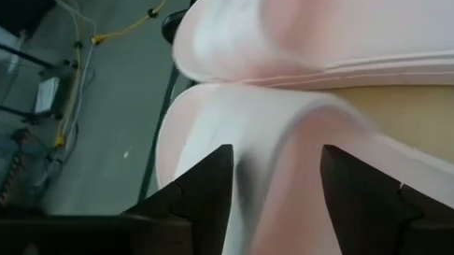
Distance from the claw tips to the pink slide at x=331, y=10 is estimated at 112 millimetres.
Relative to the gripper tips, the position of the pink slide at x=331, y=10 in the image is higher.
